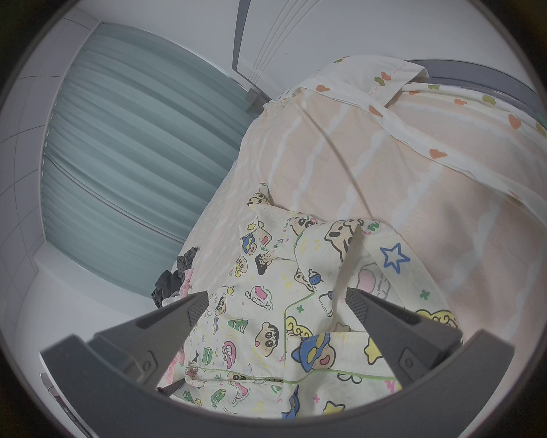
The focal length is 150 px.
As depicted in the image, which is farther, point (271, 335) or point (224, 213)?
point (224, 213)

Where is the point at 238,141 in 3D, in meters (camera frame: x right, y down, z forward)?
(-0.342, -0.762, 1.316)

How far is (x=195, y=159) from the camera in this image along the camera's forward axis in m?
1.25

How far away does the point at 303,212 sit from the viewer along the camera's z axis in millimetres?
209

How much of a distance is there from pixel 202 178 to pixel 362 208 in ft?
4.96

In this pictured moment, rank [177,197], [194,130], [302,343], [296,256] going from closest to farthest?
1. [302,343]
2. [296,256]
3. [194,130]
4. [177,197]

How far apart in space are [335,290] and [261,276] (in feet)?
0.43

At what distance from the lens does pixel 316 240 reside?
0.483 feet

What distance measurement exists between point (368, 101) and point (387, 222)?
0.581 ft

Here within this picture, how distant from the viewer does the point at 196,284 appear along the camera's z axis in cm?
51.4

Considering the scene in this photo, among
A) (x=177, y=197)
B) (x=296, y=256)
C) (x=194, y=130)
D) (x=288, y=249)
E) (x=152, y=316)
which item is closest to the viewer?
(x=152, y=316)

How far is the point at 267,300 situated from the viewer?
21.1 centimetres

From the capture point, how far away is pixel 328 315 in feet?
0.40

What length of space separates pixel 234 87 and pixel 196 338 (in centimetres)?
172.8

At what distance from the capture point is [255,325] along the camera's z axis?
199 millimetres

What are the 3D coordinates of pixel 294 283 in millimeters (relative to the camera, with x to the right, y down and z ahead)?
(27, 81, 178)

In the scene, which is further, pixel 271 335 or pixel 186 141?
pixel 186 141

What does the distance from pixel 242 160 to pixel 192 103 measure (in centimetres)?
107.4

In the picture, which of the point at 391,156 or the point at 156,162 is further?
the point at 156,162

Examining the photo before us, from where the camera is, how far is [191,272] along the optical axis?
0.65 metres

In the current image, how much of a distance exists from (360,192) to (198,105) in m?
1.53

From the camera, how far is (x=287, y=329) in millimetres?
140

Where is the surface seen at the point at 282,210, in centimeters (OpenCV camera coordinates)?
(1.5, -1.4, 23.7)
